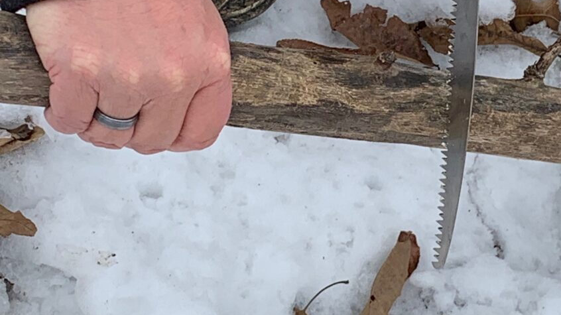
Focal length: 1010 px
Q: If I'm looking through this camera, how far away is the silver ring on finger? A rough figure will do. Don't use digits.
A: Four hundred seventy-six millimetres.
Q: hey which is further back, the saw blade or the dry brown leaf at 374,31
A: The dry brown leaf.
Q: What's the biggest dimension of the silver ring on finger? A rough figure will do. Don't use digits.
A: Twenty millimetres.
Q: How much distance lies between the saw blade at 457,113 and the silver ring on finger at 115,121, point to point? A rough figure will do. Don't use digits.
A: One hundred ninety-two millimetres.
